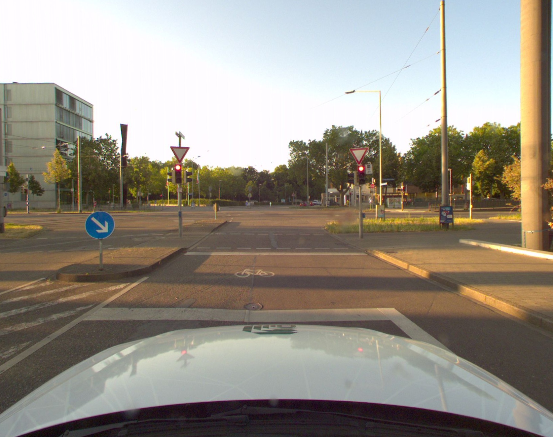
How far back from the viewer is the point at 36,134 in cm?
6604

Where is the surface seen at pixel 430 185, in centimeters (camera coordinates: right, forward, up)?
(2802, 6046, 599)

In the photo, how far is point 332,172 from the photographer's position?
62586mm

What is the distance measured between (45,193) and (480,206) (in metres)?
77.4

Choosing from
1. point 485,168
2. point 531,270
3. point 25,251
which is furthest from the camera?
point 485,168

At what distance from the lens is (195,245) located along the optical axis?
12.0 meters

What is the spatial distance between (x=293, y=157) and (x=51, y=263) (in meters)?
63.8

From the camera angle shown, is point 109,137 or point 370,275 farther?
point 109,137

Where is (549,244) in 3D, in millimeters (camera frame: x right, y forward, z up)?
(7867, 9809, -715)

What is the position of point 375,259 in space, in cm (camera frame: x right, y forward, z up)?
(268, 910, -110)

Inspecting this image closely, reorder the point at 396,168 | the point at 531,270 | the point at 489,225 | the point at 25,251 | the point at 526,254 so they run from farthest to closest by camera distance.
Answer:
the point at 396,168 → the point at 489,225 → the point at 25,251 → the point at 526,254 → the point at 531,270

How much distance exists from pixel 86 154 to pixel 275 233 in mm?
66185

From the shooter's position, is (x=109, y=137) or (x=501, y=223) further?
(x=109, y=137)

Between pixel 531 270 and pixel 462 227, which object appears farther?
pixel 462 227

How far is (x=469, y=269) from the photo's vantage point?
703 cm

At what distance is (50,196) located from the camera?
67.0m

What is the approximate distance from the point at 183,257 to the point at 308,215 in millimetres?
22678

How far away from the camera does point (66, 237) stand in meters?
15.7

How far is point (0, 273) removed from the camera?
24.7 feet

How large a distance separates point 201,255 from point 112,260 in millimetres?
2648

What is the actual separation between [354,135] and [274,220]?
48022mm

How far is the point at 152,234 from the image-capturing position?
1598cm

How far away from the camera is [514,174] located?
10391 mm
